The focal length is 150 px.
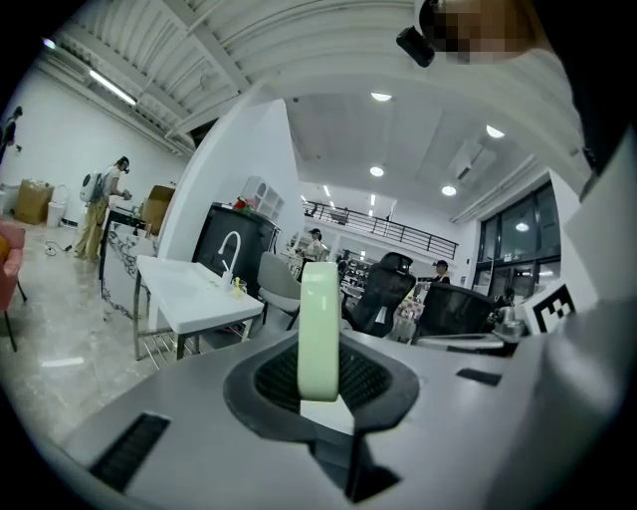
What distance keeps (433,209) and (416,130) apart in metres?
3.66

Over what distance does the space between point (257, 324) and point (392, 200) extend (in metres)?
7.33

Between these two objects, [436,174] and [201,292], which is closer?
[201,292]

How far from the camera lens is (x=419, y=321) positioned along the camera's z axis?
1.00 m

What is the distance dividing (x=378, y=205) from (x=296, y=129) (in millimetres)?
4993

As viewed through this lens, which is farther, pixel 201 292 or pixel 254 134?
pixel 254 134

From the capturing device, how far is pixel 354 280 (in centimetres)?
631.5

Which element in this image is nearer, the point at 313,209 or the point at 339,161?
the point at 339,161

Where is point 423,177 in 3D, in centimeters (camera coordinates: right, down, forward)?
(442.6, -326.6, 507.3)

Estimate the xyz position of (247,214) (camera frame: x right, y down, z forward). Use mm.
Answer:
(-555, -329, 1106)

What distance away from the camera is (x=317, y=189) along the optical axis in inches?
290.66

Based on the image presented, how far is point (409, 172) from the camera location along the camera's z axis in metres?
5.24

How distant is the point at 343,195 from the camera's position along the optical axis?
7.07 meters

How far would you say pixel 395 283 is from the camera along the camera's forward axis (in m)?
1.31

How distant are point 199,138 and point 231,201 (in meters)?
1.88

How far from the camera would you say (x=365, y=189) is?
21.962 ft

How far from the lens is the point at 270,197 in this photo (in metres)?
2.82
